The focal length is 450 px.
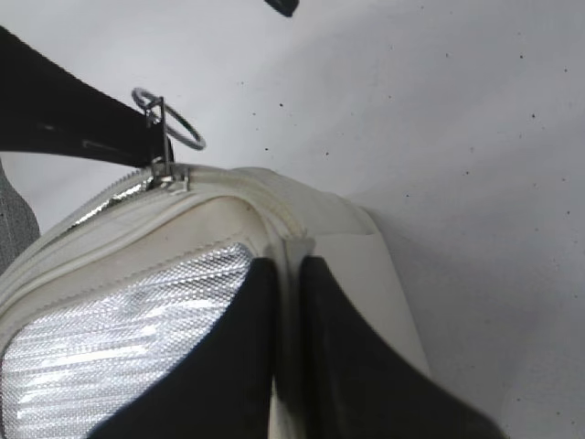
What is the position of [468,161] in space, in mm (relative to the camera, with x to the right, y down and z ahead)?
(88, -21, 228)

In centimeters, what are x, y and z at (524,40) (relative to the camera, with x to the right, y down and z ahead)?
(11.2, -7.9, 22.1)

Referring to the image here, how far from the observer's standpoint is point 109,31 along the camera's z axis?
327mm

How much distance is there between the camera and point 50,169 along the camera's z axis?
0.343 metres

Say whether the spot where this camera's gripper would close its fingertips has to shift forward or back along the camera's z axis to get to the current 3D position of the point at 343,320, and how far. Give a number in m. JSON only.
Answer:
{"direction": "back", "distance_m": 0.034}

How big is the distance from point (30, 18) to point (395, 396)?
41.2 cm

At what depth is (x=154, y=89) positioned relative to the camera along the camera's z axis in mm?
309

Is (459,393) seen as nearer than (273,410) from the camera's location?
No

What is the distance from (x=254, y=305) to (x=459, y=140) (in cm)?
17.4

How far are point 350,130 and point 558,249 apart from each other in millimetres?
119

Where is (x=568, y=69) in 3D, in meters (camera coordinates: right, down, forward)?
(0.129, -0.063, 0.213)

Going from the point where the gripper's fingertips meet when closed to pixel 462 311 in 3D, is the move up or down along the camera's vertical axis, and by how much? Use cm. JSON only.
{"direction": "down", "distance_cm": 2.9}

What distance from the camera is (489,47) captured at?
0.227 meters

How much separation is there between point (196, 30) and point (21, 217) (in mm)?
201

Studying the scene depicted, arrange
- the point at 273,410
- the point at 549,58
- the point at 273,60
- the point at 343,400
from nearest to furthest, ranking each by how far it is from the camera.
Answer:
the point at 343,400 < the point at 273,410 < the point at 549,58 < the point at 273,60

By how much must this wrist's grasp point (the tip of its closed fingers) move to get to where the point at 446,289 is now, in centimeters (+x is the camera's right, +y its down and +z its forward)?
(7.8, 1.9, 10.8)

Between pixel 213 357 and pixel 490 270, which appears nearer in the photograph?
pixel 213 357

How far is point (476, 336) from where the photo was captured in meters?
0.223

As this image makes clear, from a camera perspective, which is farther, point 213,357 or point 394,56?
point 394,56

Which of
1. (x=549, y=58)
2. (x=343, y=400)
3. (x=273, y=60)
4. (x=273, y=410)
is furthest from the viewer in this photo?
(x=273, y=60)

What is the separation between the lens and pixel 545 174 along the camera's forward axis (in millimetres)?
215

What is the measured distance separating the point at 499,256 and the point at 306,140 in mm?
120

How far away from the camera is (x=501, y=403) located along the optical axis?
21.7cm

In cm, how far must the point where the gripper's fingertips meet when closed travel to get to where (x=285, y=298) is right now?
1.5

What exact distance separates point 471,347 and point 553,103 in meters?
0.124

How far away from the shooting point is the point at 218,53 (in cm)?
29.0

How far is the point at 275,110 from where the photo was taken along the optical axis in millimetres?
272
